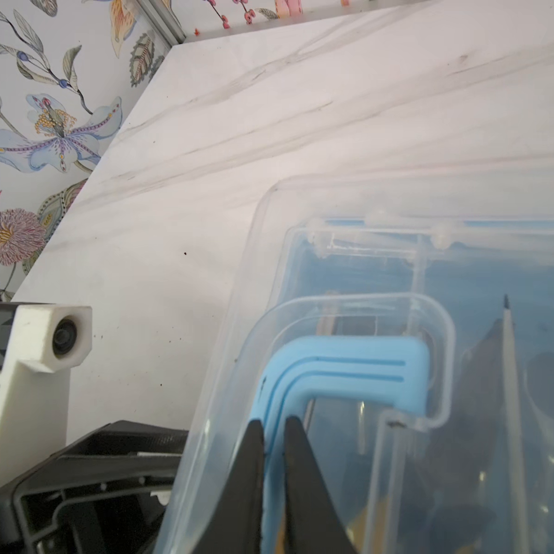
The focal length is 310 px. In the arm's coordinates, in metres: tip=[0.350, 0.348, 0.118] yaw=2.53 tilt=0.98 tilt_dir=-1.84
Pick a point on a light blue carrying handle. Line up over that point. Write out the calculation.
Light blue carrying handle: at (323, 368)
Going straight down, the gripper lands at: (358, 425)
Offset right in the picture ≈ 0.019 m, after correcting for the viewing angle (in raw pixels, the point is left of the landing spot)
Offset up in the picture ≈ 0.018 m
Picture right, in the arm's axes = (cos(yaw), sin(yaw)) = (cos(2.53), sin(2.53)) = (-0.819, 0.574)
Picture up, in the arm's axes = (-sin(yaw), cos(yaw)) = (-0.574, -0.819)
Move = offset right × picture right + offset up × picture up = 0.019 × (-0.819, 0.574) + 0.018 × (-0.574, -0.819) = (-0.026, -0.004) m
Target = tip + move = (0.350, 0.348) + (-0.026, -0.004) = (0.324, 0.344) m
Length of the move = √((-0.026)² + (-0.004)²) = 0.026 m
Lined up before the move (within 0.02 m)? 0.026 ≥ 0.02, so no
